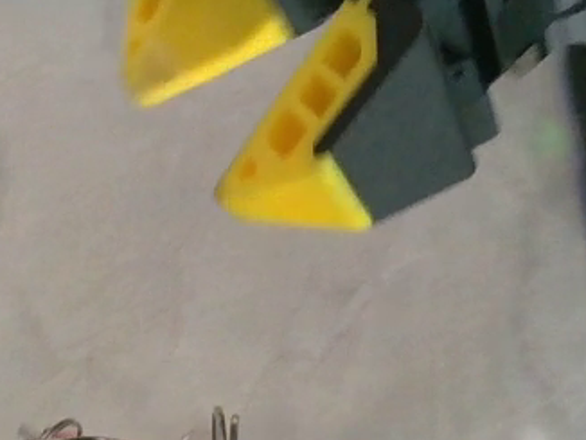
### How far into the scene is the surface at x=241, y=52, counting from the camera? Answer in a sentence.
The photo places the surface at x=241, y=52 at a depth of 0.243 m.

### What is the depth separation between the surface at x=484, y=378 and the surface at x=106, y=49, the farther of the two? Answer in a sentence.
The depth of the surface at x=106, y=49 exceeds that of the surface at x=484, y=378 by 0.163 m.

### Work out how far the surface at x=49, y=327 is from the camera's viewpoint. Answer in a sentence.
In this image, the depth of the surface at x=49, y=327 is roughly 0.387 m.

